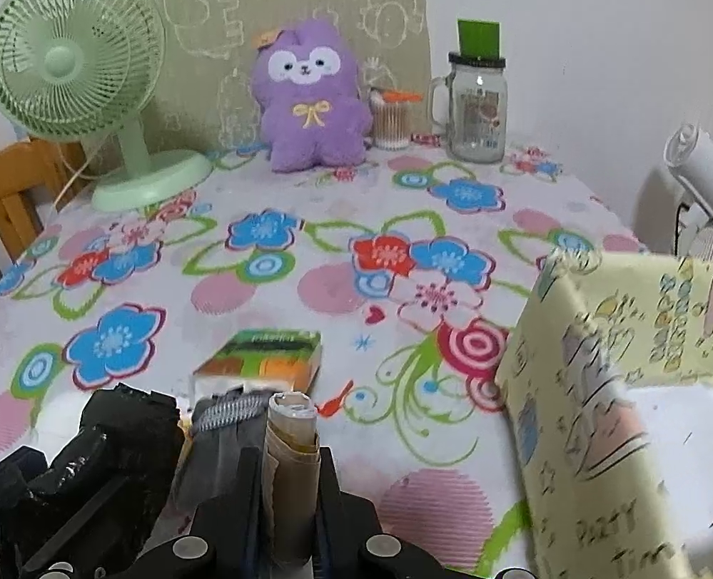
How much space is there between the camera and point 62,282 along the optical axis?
36.7 centimetres

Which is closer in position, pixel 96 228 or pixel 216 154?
pixel 96 228

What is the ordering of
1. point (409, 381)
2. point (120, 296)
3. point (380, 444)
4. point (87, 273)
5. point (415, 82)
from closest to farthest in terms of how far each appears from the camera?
point (380, 444) → point (409, 381) → point (120, 296) → point (87, 273) → point (415, 82)

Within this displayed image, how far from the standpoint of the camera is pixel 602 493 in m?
0.11

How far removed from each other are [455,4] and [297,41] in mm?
241

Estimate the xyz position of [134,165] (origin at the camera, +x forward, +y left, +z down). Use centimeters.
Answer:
(51.8, 28.6, -17.6)

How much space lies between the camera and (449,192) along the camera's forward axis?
0.47m

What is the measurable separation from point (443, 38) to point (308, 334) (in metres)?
0.54

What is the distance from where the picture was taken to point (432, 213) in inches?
16.84

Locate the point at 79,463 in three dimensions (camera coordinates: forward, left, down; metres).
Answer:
(0.105, 0.082, 0.051)

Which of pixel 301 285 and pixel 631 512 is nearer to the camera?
pixel 631 512

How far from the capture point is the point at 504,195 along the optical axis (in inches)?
18.30

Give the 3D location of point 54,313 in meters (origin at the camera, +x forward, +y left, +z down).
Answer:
(0.325, 0.266, 0.014)

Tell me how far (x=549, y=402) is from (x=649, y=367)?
0.336ft

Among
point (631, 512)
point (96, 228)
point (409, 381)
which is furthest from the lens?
point (96, 228)

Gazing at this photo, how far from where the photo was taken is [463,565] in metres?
0.17

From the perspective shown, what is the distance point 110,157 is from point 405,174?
0.47 metres

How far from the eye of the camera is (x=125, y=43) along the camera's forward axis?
0.35 meters

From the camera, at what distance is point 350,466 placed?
210 millimetres

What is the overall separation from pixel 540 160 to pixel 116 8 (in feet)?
1.80

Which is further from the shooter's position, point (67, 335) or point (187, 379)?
point (67, 335)

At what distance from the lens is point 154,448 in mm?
125
